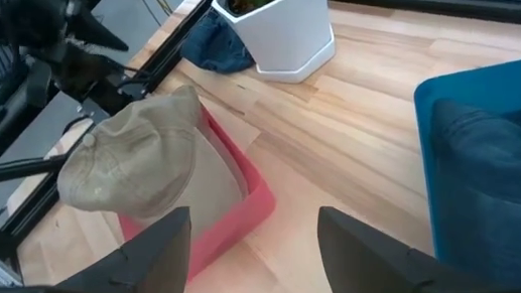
Which way should the gripper move sideways to bump into the tan hat, right or left, from the camera's view?
left
To protect a centred gripper from the tan hat, on which side should a bumper pad go, left or right?
left
